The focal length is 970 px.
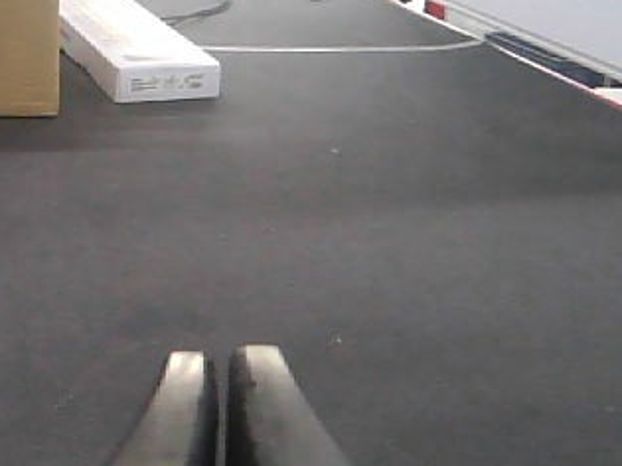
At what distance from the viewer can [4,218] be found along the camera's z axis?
32.81 inches

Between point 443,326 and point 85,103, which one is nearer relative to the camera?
point 443,326

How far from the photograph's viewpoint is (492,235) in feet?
2.978

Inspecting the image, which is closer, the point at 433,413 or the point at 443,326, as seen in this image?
the point at 433,413

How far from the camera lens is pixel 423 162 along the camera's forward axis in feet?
3.533

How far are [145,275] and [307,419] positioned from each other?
67.2 cm

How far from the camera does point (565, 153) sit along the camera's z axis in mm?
1152

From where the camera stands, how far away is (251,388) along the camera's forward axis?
0.344ft

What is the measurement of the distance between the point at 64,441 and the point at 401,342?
25.6cm

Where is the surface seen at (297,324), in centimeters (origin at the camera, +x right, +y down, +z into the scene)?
(-1.0, 6.6, 71.4)

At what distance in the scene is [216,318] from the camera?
0.711 meters

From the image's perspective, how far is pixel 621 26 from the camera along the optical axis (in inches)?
55.78

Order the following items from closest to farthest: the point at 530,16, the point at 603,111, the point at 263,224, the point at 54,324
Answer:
the point at 54,324 → the point at 263,224 → the point at 603,111 → the point at 530,16

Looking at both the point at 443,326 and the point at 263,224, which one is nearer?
the point at 443,326

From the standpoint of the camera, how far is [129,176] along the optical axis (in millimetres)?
952

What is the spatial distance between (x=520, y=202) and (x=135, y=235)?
0.394 m

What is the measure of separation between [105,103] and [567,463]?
0.752 metres

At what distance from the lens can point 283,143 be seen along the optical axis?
3.602 ft

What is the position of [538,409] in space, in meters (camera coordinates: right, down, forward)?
(0.143, 0.112, 0.648)

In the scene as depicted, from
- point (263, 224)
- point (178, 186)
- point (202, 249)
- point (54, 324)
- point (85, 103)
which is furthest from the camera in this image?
point (85, 103)

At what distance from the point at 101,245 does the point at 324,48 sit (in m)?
0.835

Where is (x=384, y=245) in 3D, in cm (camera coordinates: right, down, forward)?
(6.3, 1.1, 85.9)

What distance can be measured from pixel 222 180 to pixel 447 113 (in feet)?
1.340
